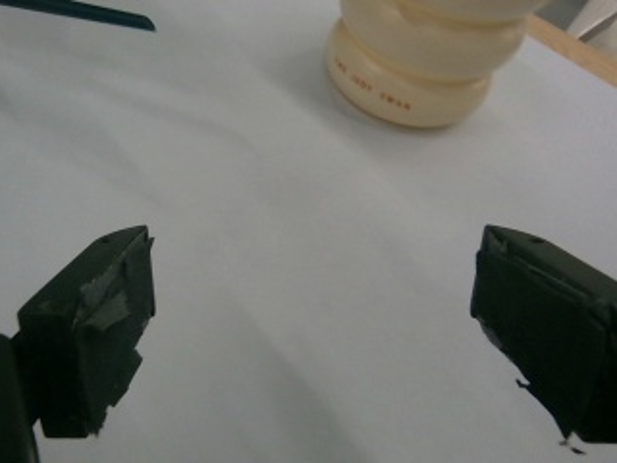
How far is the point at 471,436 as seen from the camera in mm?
160

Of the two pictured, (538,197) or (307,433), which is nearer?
(307,433)

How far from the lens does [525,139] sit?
27.2cm

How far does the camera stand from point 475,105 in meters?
0.251

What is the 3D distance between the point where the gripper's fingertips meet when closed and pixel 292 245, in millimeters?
78

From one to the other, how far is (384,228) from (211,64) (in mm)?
148

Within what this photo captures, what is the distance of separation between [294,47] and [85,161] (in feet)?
0.525

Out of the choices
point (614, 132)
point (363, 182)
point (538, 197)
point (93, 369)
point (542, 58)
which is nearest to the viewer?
point (93, 369)

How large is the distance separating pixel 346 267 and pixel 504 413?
8.3cm

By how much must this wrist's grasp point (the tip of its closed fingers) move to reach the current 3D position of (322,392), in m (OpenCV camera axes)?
(0.006, 0.054, 0.044)

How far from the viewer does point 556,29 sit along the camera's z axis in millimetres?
427

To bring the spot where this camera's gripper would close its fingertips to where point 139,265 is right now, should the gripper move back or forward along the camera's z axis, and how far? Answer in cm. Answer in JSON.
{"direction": "back", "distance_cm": 2.4}

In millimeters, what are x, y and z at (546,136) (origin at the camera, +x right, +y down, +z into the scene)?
(151, -61, 279)

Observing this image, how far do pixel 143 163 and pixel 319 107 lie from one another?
0.356ft

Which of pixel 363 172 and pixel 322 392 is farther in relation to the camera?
pixel 363 172

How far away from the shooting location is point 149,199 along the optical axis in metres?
0.189

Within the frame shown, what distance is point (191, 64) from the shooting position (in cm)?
25.1

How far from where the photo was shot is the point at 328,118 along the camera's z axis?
0.246m

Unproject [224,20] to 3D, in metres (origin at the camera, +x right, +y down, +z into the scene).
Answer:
(-0.058, -0.147, 0.286)

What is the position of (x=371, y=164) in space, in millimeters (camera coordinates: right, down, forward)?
(33, -36, 231)

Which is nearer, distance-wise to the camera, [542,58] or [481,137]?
[481,137]

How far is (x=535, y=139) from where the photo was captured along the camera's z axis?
27.4 cm

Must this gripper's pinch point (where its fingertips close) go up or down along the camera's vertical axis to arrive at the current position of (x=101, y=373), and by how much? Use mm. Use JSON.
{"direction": "down", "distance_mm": 19}

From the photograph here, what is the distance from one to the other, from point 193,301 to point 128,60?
0.163 m

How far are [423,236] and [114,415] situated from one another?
6.07 inches

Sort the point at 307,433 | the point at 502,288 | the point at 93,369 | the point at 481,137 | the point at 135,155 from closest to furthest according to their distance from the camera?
the point at 93,369
the point at 502,288
the point at 307,433
the point at 135,155
the point at 481,137

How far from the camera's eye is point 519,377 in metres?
0.178
